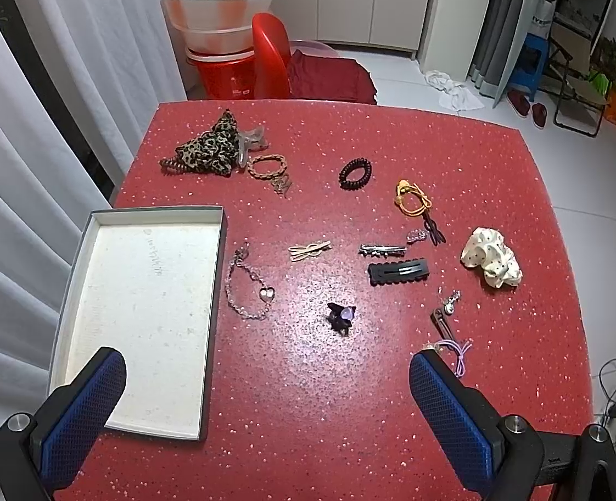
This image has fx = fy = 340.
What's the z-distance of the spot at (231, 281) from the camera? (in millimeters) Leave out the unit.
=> 419
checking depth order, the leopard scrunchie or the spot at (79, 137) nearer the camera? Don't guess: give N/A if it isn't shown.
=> leopard scrunchie
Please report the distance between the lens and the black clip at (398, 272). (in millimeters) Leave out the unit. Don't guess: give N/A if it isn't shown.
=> 428
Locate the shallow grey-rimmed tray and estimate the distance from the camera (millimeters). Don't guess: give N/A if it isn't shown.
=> (81, 262), 400 mm
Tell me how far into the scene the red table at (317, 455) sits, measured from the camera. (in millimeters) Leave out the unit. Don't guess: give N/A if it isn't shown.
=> 325
